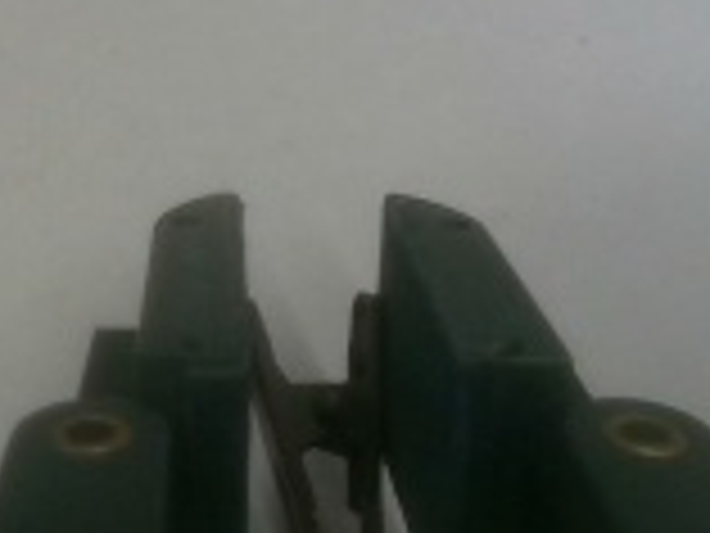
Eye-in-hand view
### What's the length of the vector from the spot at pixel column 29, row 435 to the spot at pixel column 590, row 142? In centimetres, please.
11.5 centimeters.

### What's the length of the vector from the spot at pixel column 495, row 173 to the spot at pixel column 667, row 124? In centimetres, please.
3.1 centimeters.

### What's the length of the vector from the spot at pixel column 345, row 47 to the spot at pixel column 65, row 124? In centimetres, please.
4.8 centimeters.

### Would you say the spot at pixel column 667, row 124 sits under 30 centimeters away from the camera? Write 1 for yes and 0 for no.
1

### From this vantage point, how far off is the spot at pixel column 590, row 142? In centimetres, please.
16.1 centimeters.

